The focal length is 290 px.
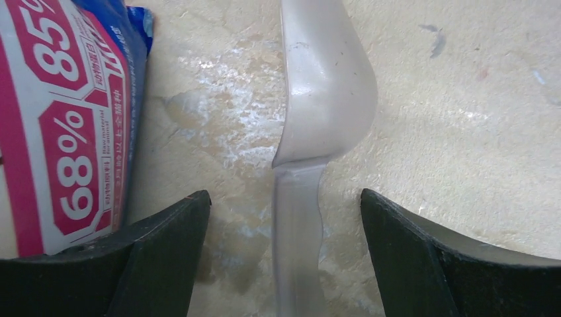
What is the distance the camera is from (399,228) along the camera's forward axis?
3.76 inches

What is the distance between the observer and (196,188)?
0.162m

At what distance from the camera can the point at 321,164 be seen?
0.156 meters

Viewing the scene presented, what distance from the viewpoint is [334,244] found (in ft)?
0.496

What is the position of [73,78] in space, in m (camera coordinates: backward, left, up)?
(-0.092, 0.069, 0.027)

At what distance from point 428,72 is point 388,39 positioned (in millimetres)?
29

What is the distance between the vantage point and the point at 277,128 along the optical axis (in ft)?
0.527

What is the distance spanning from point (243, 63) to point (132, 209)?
0.349ft

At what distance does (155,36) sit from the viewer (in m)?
0.174

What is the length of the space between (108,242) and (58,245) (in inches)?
0.57

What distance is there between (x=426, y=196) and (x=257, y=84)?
0.110m

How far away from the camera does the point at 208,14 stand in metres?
0.172

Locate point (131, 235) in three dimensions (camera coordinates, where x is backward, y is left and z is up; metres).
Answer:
(-0.086, 0.046, -0.022)

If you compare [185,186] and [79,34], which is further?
[185,186]

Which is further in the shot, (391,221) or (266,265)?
(266,265)

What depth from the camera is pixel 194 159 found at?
0.537 ft

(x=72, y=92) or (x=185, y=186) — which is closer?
(x=72, y=92)

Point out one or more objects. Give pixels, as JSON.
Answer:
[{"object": "bag", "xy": [66, 125]}, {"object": "translucent white scoop", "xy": [325, 92]}]
